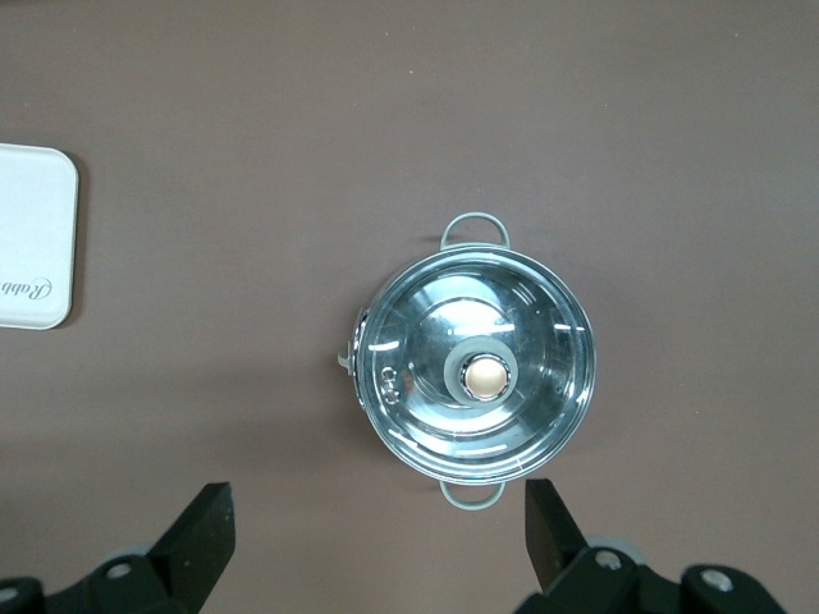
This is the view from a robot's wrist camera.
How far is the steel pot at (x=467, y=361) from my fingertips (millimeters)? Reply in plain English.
The distance separating the steel pot at (x=467, y=361) from the fingertips is 298 mm.
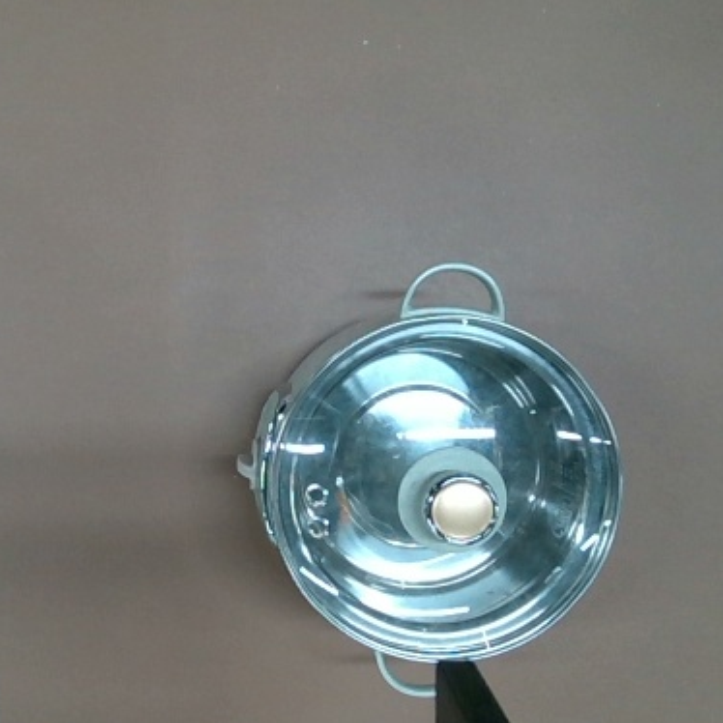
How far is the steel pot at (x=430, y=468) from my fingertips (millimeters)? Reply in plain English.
The distance separating the steel pot at (x=430, y=468) from the fingertips is 336 mm.
